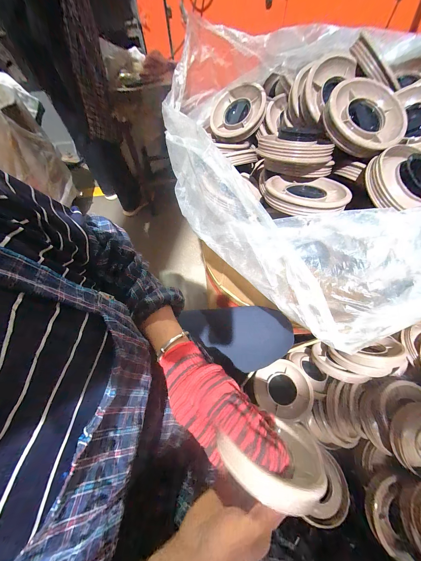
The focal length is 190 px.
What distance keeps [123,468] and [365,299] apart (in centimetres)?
31.9

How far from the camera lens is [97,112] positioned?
866mm

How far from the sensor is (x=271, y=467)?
0.616ft

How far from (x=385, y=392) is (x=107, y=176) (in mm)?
1625

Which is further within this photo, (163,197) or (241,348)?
(163,197)

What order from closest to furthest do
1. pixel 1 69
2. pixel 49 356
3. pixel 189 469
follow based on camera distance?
pixel 49 356 → pixel 189 469 → pixel 1 69

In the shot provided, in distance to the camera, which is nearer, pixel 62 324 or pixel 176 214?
pixel 62 324

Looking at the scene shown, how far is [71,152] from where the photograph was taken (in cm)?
159.6

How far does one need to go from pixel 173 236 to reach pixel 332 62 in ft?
3.60

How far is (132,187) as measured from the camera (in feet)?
4.25

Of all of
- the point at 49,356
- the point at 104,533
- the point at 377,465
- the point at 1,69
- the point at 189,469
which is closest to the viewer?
the point at 49,356

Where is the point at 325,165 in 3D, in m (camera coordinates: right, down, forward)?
(0.189, -0.188, 0.319)

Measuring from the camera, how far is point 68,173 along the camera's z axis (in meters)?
1.09

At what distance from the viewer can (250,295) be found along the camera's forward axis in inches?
18.08

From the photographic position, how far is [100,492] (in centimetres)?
16.9

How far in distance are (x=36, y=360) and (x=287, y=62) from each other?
0.61 metres

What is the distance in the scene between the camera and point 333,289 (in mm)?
244

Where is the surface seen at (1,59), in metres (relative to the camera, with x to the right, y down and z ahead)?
(-1.281, -1.355, 1.192)

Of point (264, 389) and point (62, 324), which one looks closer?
point (62, 324)

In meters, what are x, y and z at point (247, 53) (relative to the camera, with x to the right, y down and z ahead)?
(0.070, -0.432, 0.371)

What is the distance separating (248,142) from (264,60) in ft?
0.46

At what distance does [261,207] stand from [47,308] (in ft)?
0.91

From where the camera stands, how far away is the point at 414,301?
219 millimetres
